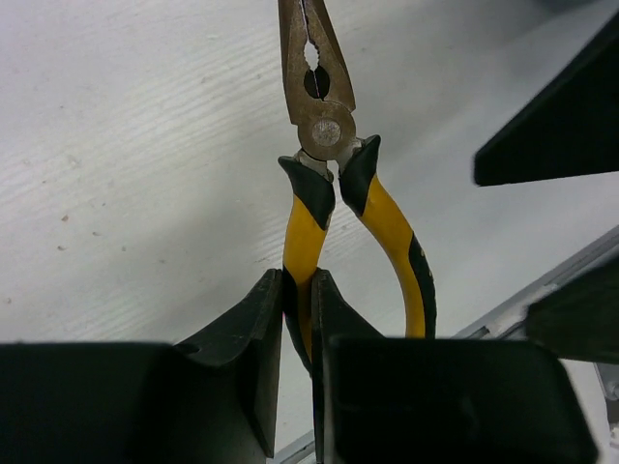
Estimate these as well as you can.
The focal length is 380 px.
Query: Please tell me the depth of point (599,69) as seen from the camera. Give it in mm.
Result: About 112 mm
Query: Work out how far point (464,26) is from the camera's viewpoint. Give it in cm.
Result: About 23.7 cm
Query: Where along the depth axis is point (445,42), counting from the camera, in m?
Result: About 0.235 m
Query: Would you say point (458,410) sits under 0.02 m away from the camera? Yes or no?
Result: No
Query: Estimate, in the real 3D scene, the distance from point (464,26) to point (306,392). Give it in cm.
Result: About 25.4 cm
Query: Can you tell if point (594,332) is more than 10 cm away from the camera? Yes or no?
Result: No
